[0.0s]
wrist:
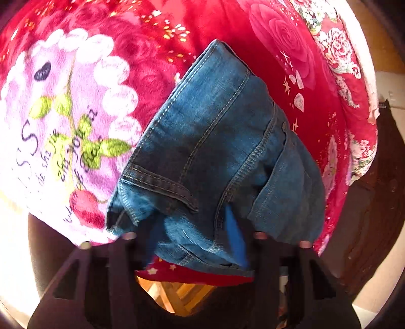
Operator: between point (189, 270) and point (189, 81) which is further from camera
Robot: point (189, 270)
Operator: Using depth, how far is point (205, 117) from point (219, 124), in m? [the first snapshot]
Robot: 0.013
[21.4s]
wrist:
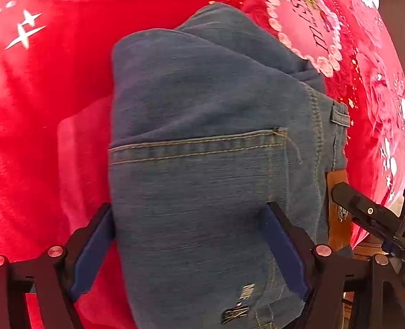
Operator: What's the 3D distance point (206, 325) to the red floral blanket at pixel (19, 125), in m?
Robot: 0.165
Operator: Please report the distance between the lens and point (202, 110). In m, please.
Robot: 0.105
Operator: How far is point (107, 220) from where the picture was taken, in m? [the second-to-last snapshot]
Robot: 0.103
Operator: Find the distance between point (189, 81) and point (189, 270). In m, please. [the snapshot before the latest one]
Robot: 0.206
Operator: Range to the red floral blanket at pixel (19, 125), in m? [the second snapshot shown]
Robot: 0.096
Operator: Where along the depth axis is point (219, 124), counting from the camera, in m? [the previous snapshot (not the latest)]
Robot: 0.116
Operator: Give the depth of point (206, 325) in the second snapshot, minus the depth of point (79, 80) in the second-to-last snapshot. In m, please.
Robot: 0.032
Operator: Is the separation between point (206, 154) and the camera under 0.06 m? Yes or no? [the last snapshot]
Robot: no
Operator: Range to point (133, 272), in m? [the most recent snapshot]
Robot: 0.100
